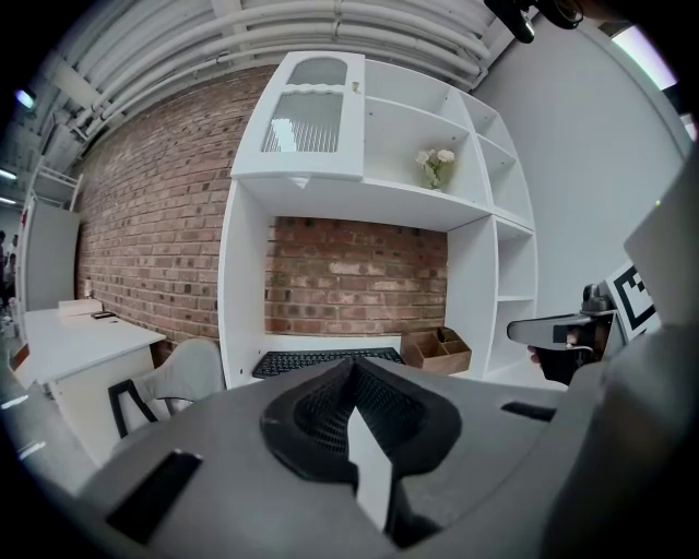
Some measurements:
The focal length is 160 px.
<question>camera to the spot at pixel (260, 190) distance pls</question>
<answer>Depth: 36.3 cm.</answer>
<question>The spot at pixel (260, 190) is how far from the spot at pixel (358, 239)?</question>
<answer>It's about 39.8 cm.</answer>
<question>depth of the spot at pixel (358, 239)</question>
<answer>It's about 65.5 cm away.</answer>
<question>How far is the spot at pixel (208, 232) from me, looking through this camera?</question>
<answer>I'd say 56.9 cm.</answer>
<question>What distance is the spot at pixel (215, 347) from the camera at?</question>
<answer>The camera is 50.8 cm from the spot at pixel (215, 347).</answer>
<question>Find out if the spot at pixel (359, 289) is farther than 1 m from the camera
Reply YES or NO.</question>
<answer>NO</answer>
